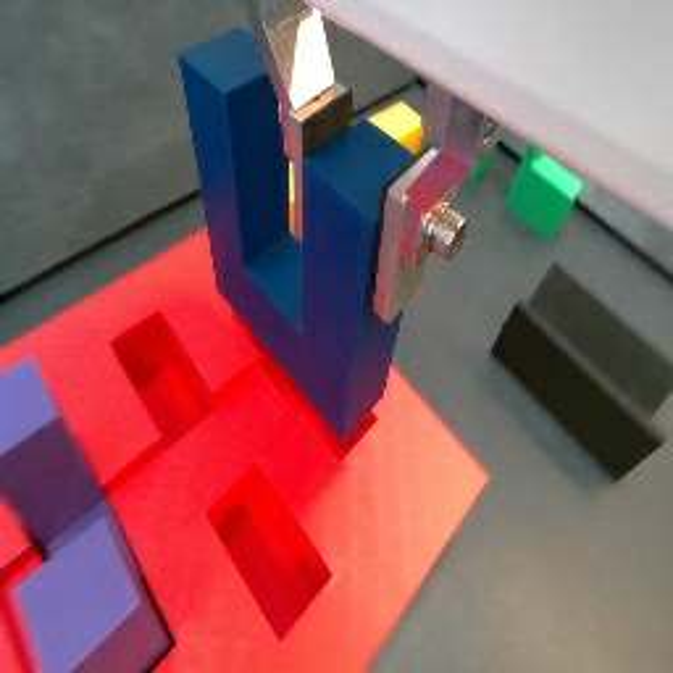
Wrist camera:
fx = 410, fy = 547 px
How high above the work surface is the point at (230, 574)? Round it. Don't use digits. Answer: five centimetres
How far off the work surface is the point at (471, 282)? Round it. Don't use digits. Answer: zero centimetres
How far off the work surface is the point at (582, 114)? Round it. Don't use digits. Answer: twenty-four centimetres
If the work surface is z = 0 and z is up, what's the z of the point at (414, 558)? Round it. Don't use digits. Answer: five centimetres
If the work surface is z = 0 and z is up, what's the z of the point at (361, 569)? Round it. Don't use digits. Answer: five centimetres
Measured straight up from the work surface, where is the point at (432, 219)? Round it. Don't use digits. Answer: twenty centimetres
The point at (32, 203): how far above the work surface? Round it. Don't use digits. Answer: four centimetres
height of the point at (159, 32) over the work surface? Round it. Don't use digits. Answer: nine centimetres
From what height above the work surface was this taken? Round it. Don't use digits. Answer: twenty-seven centimetres
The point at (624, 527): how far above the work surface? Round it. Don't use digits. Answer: zero centimetres
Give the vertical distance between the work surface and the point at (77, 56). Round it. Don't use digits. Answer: nine centimetres
